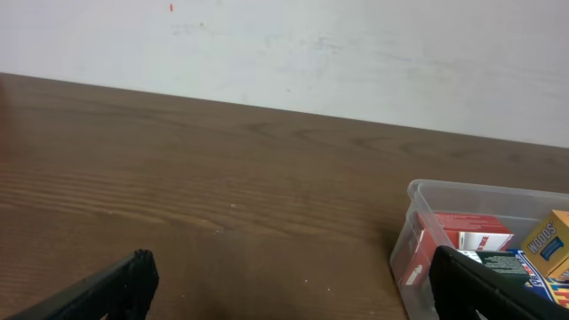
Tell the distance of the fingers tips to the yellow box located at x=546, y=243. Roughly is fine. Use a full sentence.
The gap between the jaw tips and the yellow box located at x=546, y=243 is about 32cm.
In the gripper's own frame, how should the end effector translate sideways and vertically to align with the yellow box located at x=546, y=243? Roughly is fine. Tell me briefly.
Move the gripper 26cm to the right and 13cm down.
